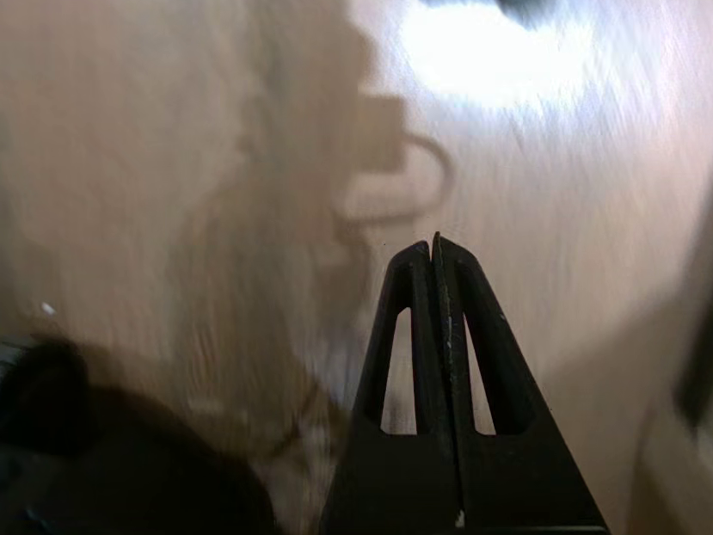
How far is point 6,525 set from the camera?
0.319 meters

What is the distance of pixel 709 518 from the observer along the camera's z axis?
1.363ft

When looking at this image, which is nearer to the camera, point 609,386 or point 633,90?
point 633,90

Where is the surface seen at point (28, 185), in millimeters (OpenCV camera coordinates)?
(-276, -69, 474)

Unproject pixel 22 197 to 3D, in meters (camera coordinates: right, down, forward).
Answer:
(-0.284, -0.060, 0.479)

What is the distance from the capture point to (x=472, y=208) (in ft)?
1.480

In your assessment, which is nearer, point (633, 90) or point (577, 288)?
point (633, 90)

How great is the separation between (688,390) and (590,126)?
268mm

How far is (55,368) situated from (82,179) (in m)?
0.169

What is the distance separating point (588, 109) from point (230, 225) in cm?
30.4

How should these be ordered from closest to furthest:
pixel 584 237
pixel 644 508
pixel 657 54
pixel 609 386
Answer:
pixel 657 54
pixel 584 237
pixel 609 386
pixel 644 508

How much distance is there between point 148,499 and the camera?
0.439m

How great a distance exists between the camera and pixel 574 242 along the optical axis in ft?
1.495

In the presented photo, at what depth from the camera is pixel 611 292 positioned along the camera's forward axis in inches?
18.51

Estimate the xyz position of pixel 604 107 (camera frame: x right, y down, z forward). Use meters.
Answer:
(0.191, -0.124, 0.416)

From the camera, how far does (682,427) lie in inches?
19.27

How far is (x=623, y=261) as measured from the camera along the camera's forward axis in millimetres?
459

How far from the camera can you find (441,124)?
1.406ft

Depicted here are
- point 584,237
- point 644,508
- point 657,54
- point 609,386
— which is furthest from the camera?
point 644,508

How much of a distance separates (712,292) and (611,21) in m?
0.249

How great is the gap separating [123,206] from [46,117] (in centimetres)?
8.9

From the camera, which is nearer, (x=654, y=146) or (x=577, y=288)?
(x=654, y=146)

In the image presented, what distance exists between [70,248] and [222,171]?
0.519 feet
